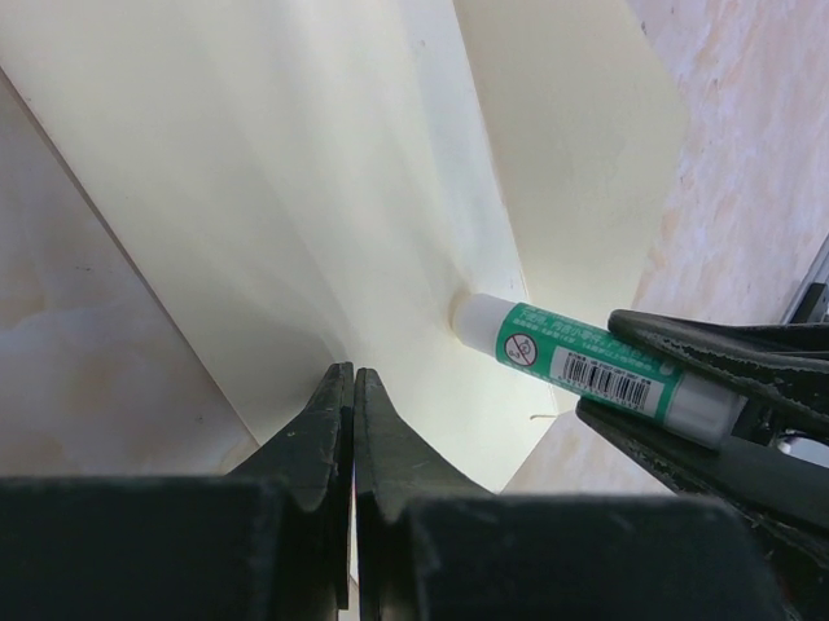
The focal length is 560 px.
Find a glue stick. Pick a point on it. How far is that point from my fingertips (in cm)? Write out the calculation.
Where the fingertips would meet: pixel (351, 383), depth ≈ 14.9 cm
Glue stick: pixel (549, 346), depth ≈ 15.1 cm
Forward = object depth - fingertip depth = 15.1 - 14.9 = 0.2 cm
Right of the fingertips ≈ 5.3 cm
Down from the fingertips ≈ -1.0 cm
Straight-line distance = √(forward² + right² + down²) = √(0.2² + 5.3² + (-1.0)²) = 5.4 cm
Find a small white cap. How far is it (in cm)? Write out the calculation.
Location: (481, 311)
Edge pixels: (468, 346), (489, 296)
Size in the image = √((489 - 468)² + (346 - 296)²) = 54 px
True size ≈ 1.7 cm
Distance from the camera = focal length · true size / size in the image = 560 · 1.7 / 54 = 17.6 cm
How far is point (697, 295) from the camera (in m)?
0.32
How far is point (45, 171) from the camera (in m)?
0.10
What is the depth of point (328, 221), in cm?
14.1
